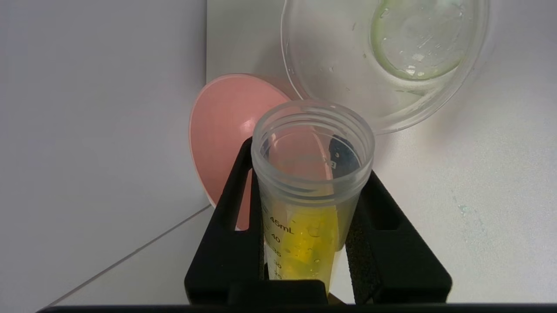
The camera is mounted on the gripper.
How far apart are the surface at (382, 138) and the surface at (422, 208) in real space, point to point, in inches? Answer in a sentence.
The distance of the surface at (382, 138) from the surface at (422, 208) is about 2.7in.
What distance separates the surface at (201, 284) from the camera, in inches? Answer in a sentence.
The distance from the camera to the surface at (201, 284) is 2.5in.
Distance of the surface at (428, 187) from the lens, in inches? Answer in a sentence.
From the viewpoint of this photo, the surface at (428, 187) is 9.0in away.
